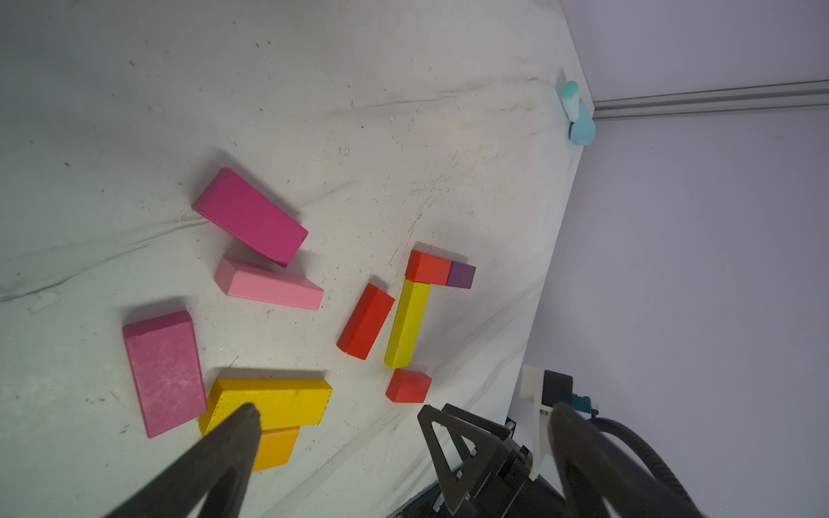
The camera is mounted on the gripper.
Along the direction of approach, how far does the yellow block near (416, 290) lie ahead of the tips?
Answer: 19.5 cm.
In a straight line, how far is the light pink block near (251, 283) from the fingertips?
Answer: Distance is 12.2 cm.
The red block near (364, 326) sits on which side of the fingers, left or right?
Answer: Left for the red block near (364, 326).
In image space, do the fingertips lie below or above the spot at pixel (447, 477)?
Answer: The fingertips appear above the spot at pixel (447, 477) in the frame.
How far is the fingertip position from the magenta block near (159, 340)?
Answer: approx 14.5 cm
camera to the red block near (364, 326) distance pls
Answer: Close to 26.1 cm.
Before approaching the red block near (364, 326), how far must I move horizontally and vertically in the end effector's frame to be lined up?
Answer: The sideways and vertical offset from the gripper's axis to the red block near (364, 326) is 3.9 cm to the left and 8.3 cm down.
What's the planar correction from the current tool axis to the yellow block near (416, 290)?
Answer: The gripper should go 0.9 cm to the right and 8.0 cm down.
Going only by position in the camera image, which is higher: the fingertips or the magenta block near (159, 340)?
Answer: The magenta block near (159, 340) is higher in the camera image.
